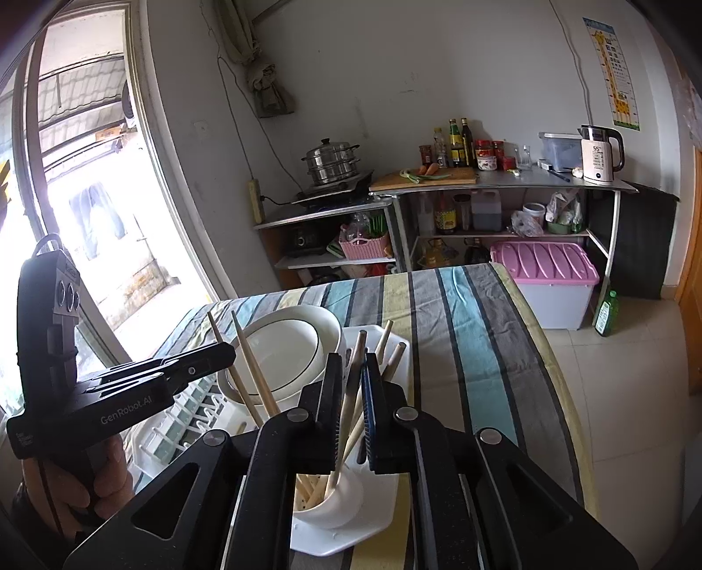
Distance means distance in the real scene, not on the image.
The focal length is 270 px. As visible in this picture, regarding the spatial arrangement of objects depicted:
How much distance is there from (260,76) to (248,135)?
15.08 inches

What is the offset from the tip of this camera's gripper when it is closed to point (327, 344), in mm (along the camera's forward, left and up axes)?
(148, 24, -16)

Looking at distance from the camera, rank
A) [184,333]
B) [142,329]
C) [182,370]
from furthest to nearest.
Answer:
1. [142,329]
2. [184,333]
3. [182,370]

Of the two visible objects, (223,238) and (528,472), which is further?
(223,238)

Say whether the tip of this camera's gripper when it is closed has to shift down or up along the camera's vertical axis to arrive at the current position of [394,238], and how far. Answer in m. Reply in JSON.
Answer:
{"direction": "up", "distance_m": 0.274}

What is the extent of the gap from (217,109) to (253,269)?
887 millimetres

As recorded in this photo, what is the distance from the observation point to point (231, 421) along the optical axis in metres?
0.30

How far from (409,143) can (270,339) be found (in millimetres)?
1339

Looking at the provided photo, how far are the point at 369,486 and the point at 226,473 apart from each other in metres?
0.19

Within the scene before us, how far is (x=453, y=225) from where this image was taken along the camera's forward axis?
4.283 ft

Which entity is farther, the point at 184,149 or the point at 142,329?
the point at 142,329

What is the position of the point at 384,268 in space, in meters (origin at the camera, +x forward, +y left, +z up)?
(1.456, -0.192, 0.139)

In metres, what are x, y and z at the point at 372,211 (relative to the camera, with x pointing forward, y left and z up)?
(1.175, -0.104, 0.372)

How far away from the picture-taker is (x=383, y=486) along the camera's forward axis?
18.6 centimetres

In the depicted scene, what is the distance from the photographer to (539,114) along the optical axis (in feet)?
2.88

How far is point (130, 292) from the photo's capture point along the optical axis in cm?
275.7

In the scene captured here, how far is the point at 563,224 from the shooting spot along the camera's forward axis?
1.01m

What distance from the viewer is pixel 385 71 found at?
3.491ft

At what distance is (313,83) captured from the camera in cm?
120.4

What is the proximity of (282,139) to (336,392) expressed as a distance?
1736 millimetres

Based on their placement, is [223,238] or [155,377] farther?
[223,238]

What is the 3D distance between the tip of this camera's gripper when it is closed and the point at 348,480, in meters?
0.11

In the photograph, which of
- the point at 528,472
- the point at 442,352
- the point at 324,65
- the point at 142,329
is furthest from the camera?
the point at 142,329

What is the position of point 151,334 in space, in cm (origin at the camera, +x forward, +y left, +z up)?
(223.0, 204.4, -41.6)

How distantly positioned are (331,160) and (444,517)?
1320 millimetres

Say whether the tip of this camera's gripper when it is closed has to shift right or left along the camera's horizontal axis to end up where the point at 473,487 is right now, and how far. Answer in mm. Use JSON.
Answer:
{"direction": "right", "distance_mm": 32}

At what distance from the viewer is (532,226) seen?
1060 mm
